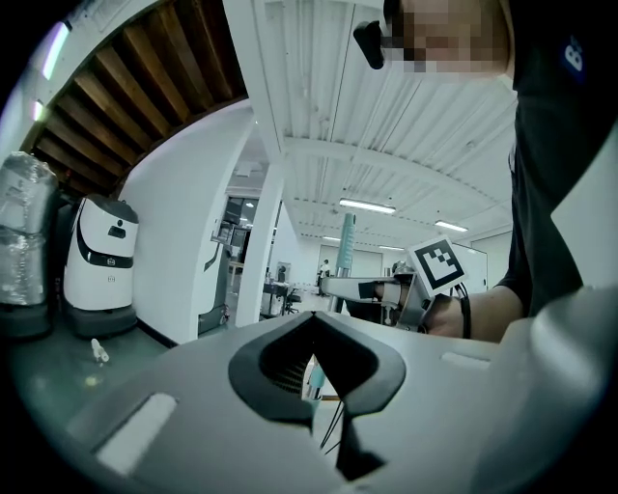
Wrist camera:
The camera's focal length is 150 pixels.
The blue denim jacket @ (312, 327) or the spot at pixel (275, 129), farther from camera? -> No blue denim jacket in this image.
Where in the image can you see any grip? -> (347, 241)
